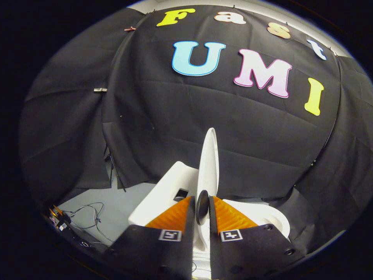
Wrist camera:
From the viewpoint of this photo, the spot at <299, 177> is 74.5 cm away.
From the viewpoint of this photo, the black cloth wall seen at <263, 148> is 76.5 cm away.
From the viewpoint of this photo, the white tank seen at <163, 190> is 37.4 cm away.
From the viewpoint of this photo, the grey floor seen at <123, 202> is 117.6 cm away.
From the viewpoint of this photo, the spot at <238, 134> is 78.7 cm away.
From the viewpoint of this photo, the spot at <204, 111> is 79.4 cm away.
